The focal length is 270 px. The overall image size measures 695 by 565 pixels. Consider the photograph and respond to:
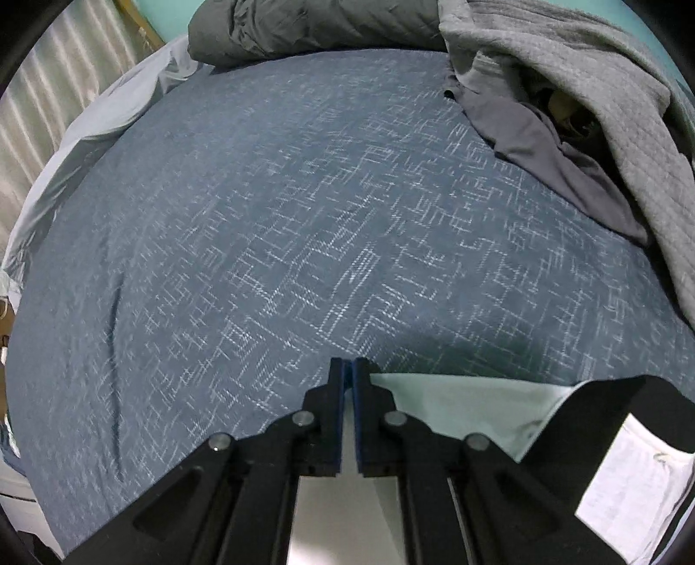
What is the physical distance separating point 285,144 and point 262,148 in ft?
0.079

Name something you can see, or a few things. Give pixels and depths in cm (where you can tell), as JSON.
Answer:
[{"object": "dark rolled duvet", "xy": [313, 31]}, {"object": "blue bedspread", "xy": [269, 226], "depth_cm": 16.1}]

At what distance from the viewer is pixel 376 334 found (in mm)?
123

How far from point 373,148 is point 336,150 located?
0.028 m

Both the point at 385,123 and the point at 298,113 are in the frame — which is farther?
the point at 298,113

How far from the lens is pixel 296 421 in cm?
7.6

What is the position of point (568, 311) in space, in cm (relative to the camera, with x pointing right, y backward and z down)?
(11.9, -10.8, 0.7)

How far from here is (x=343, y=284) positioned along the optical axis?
13.6 cm

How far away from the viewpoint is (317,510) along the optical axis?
9.5 cm

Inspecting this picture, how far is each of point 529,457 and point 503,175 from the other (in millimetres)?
169

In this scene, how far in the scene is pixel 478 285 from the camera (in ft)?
0.404

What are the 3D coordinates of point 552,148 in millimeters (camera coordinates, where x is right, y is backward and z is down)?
(158, -136, -116)

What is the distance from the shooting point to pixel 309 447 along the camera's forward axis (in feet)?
0.231

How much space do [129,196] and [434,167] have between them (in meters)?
0.360

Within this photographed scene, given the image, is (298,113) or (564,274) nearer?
(564,274)

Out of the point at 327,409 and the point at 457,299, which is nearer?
the point at 327,409

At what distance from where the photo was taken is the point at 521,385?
9.4 cm

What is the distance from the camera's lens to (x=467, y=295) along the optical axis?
122mm
